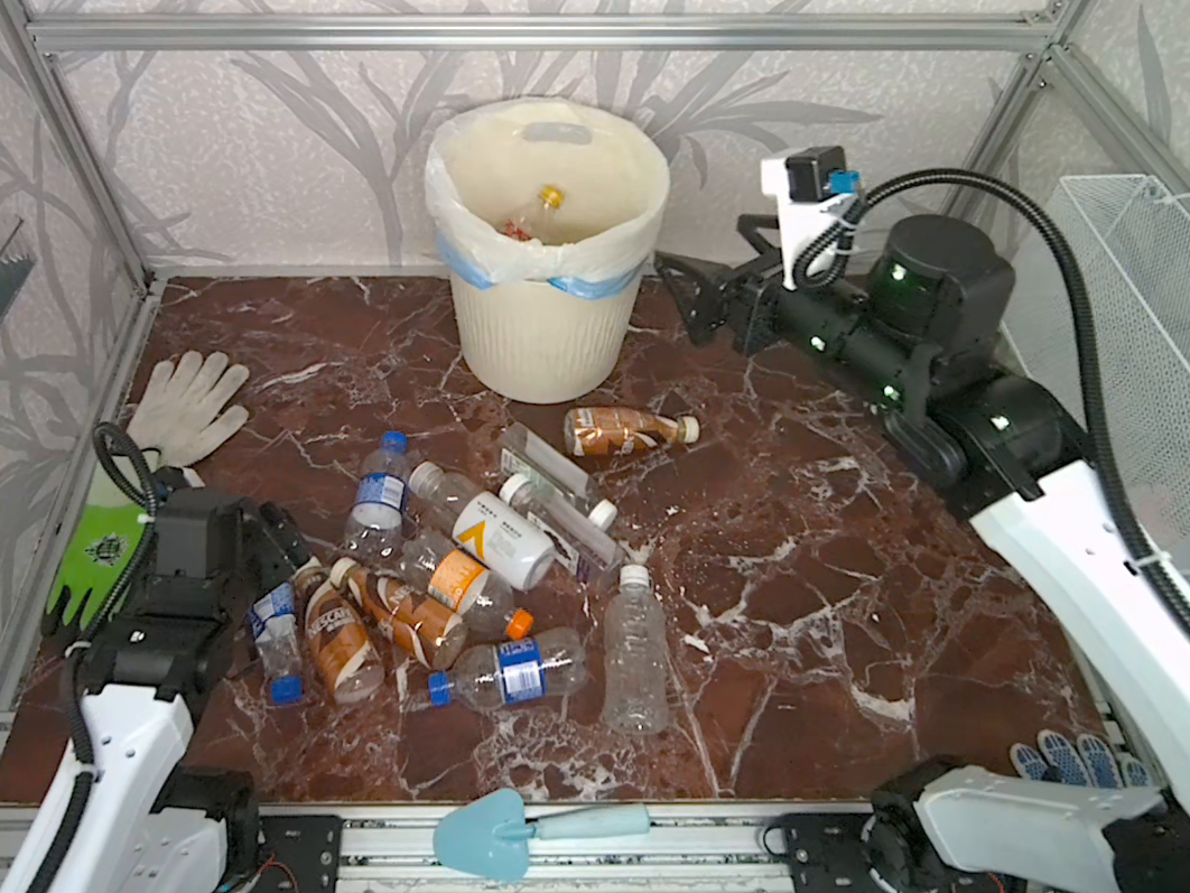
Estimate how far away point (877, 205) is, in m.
0.54
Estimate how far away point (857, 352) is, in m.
0.55
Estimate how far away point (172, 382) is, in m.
1.11
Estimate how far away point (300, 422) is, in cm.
107.2
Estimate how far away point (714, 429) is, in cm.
106.4
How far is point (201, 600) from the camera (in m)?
0.61
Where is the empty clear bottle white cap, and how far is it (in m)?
(635, 615), 0.892 m
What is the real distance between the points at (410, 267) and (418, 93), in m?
0.30
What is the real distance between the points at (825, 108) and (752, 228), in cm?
52.3
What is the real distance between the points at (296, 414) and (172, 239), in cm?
36.9
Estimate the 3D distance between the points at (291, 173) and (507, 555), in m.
0.61
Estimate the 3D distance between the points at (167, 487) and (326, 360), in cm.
42.8
